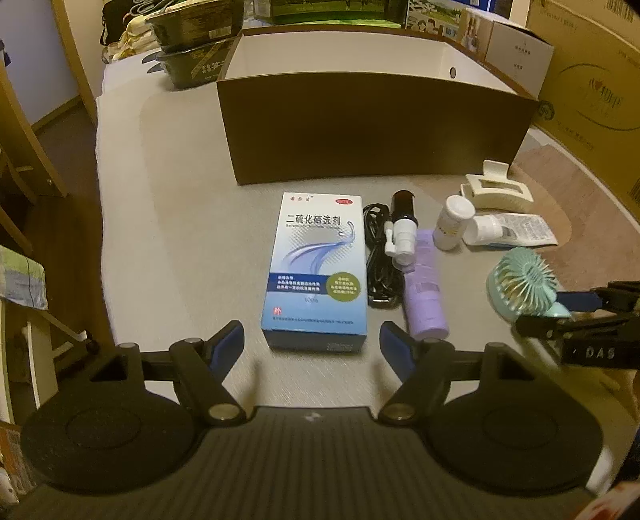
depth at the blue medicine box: 20cm
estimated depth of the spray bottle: 23cm
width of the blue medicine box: 6cm
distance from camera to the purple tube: 20cm
